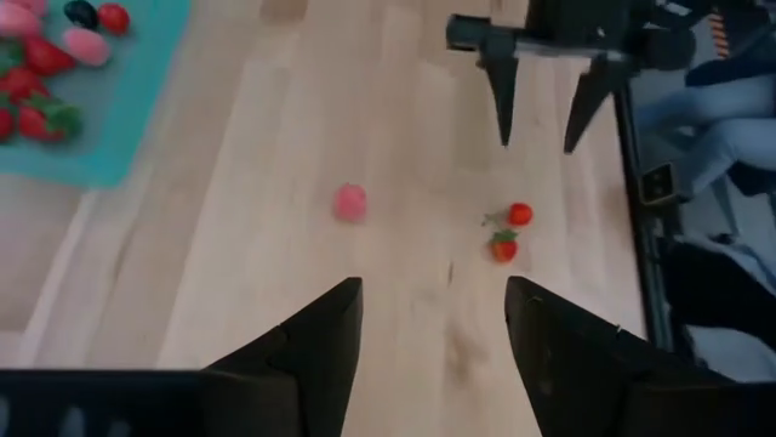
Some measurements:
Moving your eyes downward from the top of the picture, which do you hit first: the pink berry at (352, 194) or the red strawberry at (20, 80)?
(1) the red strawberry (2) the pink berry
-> (1)
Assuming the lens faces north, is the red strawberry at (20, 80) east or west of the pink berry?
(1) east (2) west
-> (2)
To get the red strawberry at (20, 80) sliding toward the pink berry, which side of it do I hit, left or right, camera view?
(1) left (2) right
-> (1)
